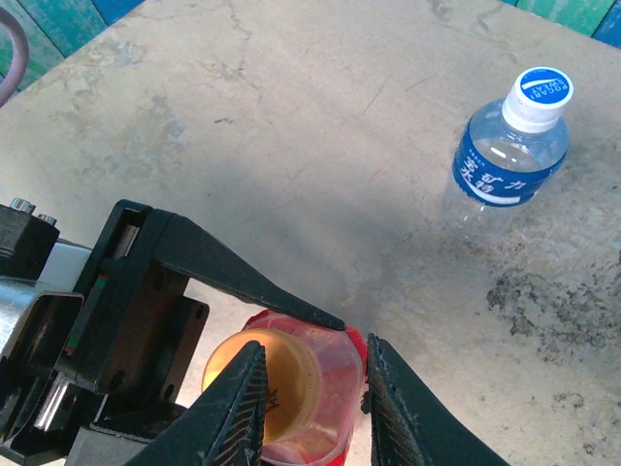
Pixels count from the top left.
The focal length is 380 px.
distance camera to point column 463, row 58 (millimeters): 425
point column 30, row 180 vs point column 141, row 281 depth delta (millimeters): 283
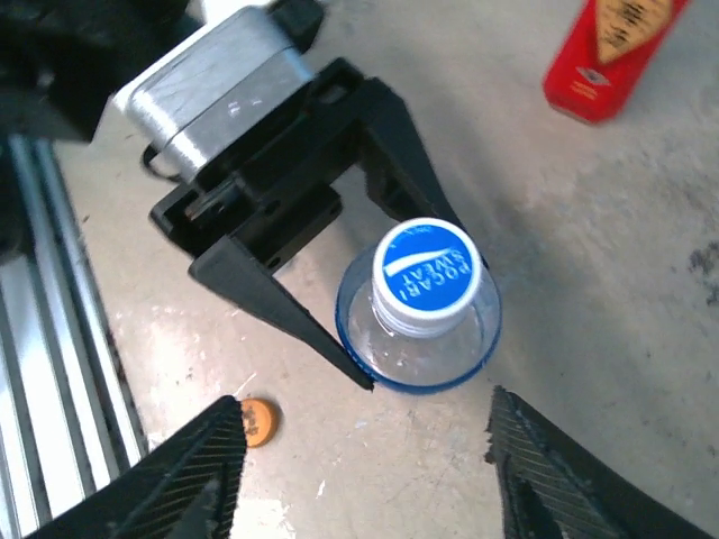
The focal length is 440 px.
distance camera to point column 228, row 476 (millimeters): 86
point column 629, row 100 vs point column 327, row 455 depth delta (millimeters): 74
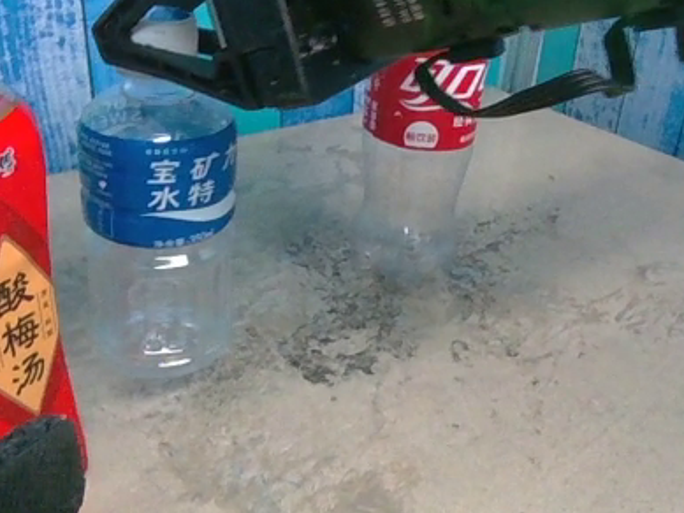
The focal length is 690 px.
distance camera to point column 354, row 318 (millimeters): 429
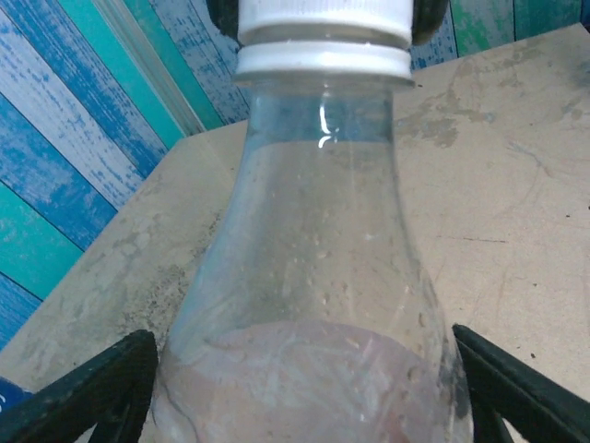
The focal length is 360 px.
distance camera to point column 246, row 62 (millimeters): 78
